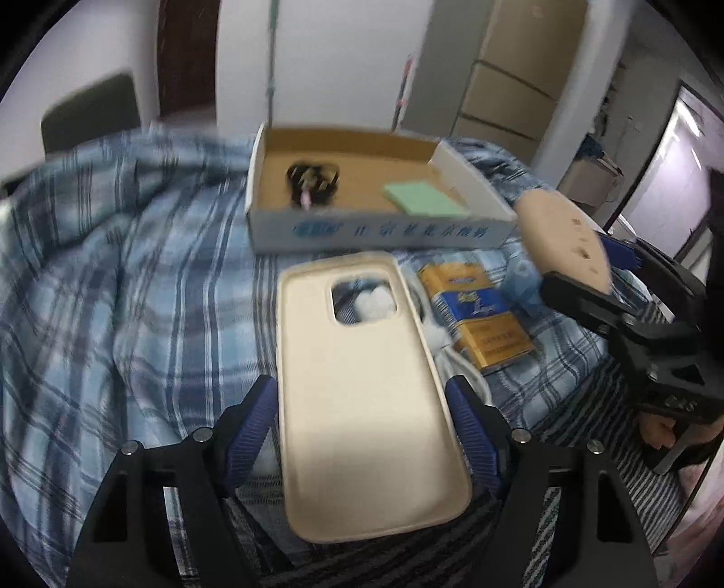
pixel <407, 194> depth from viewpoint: 11.1in
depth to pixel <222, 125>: 39.2in
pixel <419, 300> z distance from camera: 7.8in
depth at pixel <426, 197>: 11.2in
